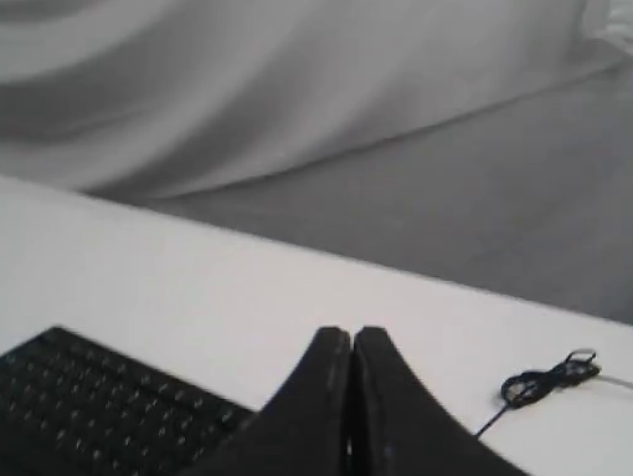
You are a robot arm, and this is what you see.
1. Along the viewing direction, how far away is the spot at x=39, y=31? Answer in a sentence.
The camera is 136.6 centimeters from the spot at x=39, y=31.
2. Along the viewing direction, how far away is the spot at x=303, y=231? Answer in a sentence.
The camera is 132.5 centimeters from the spot at x=303, y=231.
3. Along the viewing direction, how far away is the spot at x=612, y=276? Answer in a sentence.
The camera is 106.4 centimeters from the spot at x=612, y=276.
